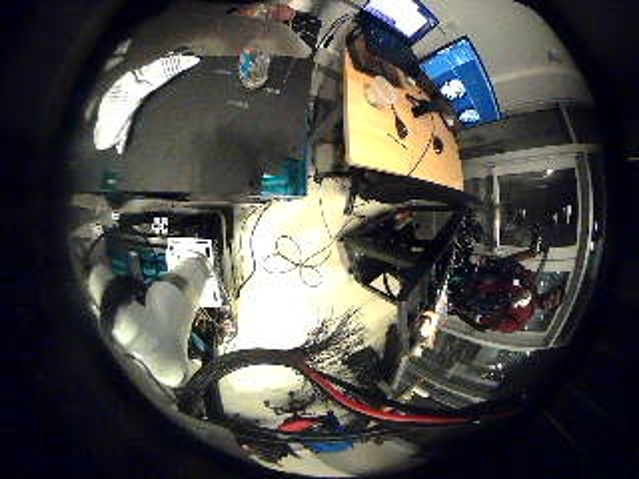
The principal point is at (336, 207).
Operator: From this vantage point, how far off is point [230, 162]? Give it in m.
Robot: 0.269 meters
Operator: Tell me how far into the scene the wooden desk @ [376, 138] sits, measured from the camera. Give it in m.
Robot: 0.512 meters
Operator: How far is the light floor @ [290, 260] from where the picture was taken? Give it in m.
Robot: 1.100 meters
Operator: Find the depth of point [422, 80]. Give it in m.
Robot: 0.730 meters
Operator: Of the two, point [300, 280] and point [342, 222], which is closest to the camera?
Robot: Point [300, 280]
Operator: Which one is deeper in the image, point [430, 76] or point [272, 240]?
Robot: Point [272, 240]
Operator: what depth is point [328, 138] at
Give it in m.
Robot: 1.279 meters
